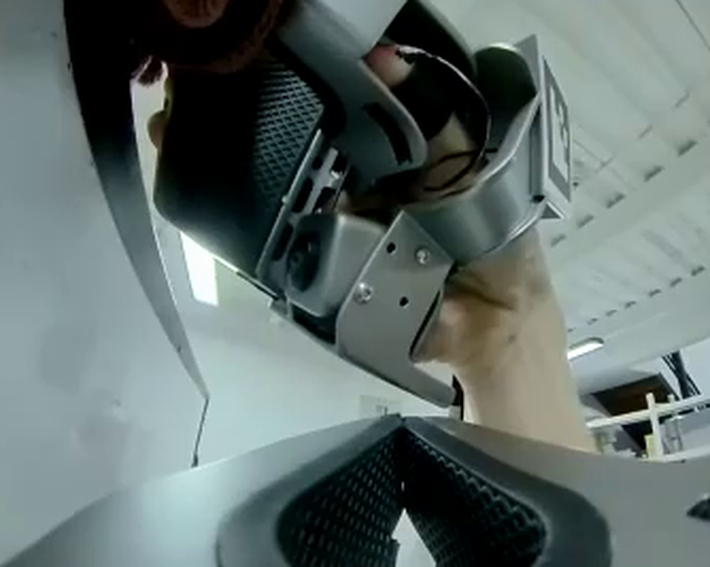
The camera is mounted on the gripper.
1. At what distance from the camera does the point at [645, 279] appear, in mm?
2028
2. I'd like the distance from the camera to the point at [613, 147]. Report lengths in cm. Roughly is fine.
114
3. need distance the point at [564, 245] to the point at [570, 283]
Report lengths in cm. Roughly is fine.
67
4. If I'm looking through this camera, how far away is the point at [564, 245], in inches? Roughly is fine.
70
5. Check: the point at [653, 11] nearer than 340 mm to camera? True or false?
false
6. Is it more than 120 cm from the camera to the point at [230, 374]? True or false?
true
